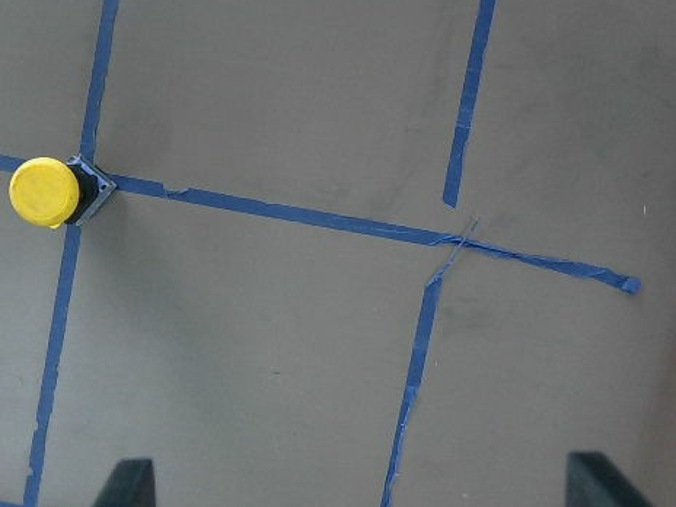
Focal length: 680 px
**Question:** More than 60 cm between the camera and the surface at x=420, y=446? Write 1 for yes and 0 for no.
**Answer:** 0

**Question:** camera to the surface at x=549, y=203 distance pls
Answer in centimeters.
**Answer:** Estimated at 45.3 cm.

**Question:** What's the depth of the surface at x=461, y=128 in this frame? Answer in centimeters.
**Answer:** 44.7 cm, roughly.

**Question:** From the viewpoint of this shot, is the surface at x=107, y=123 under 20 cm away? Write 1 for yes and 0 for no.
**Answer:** 0

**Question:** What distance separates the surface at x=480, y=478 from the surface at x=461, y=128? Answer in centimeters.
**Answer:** I get 23.4 cm.

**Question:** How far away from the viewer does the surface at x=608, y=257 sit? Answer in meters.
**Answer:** Close to 0.457 m.

